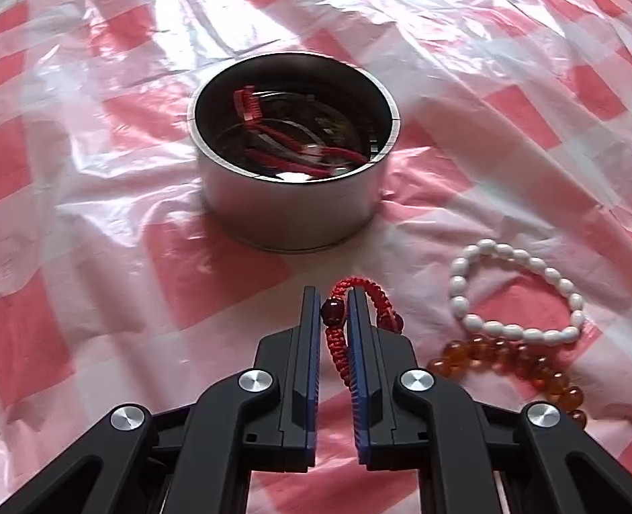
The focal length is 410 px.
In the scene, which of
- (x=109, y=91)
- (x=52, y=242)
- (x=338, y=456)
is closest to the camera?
(x=338, y=456)

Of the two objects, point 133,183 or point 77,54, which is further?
point 77,54

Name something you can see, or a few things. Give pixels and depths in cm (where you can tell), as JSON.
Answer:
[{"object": "metal tin", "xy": [293, 155], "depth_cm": 18.4}, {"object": "red braided cord bracelet", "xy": [334, 312]}]

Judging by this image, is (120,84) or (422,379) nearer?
(422,379)

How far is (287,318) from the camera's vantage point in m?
0.175

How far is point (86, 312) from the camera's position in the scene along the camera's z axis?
166mm

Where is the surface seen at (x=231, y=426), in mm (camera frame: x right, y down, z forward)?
(-16, 32, 72)

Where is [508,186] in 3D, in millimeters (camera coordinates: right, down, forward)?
(107, -36, 209)

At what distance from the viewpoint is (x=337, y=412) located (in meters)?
0.160

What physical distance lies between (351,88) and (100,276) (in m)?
0.159

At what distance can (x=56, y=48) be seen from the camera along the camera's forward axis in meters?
0.246

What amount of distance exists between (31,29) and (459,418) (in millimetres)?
402

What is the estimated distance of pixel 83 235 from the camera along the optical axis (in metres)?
0.178

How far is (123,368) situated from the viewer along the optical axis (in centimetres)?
15.9

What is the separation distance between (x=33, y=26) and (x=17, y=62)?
0.064 metres

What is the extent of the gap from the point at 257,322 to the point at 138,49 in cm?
22.5

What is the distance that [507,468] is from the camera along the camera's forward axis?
0.070 meters

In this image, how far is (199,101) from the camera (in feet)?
0.595
